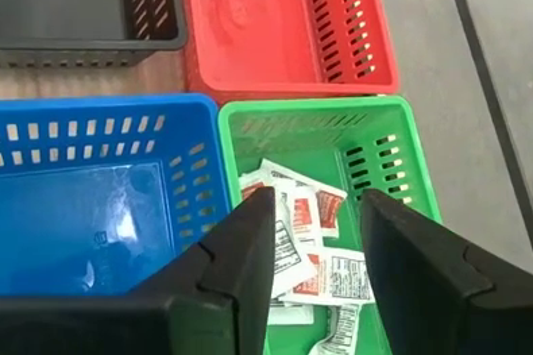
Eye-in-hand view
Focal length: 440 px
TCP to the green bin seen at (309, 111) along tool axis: 10.7 cm
